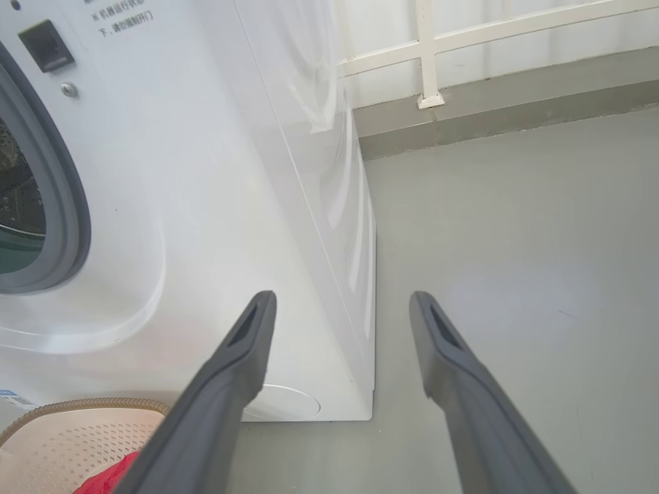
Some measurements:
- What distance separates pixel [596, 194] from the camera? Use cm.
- 57.6 cm
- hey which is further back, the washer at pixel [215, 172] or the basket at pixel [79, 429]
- The basket
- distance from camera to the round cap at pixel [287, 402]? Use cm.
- 36.9 cm
